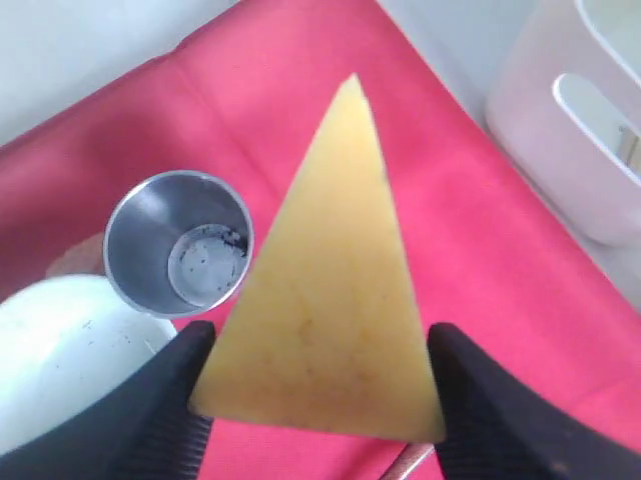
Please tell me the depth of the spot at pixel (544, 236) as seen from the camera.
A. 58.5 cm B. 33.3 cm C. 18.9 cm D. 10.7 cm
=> B.
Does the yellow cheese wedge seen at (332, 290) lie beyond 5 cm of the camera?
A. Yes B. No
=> A.
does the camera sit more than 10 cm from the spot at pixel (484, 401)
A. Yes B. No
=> B.
